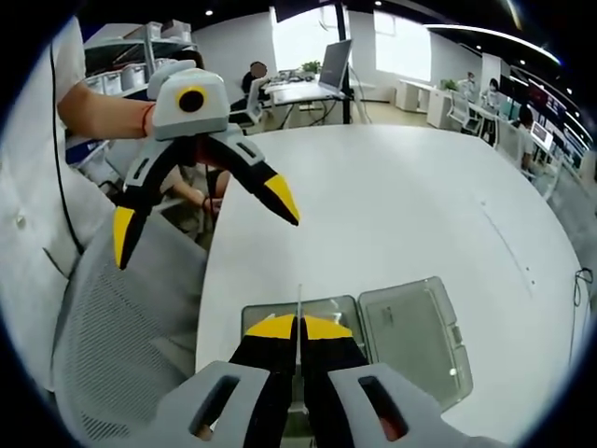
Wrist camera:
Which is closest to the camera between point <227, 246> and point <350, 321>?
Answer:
Point <350, 321>
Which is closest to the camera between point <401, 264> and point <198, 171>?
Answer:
Point <401, 264>
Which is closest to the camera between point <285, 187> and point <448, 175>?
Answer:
Point <285, 187>
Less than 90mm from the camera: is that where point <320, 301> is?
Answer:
No
